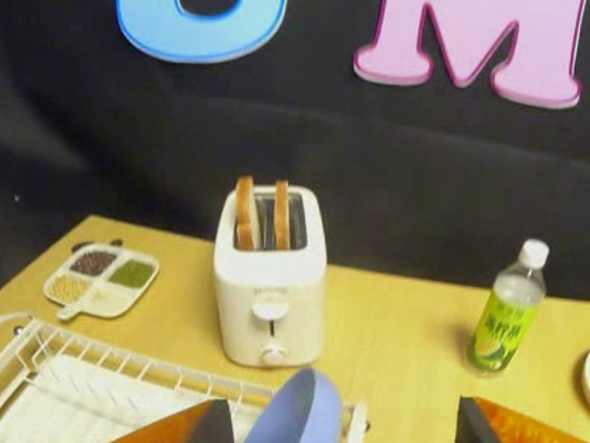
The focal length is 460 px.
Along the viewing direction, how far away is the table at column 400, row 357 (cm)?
Somewhere near 55.0 centimeters.

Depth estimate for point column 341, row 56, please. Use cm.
I'd estimate 62.6 centimeters.

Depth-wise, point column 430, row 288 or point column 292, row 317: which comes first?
I'd say point column 292, row 317.

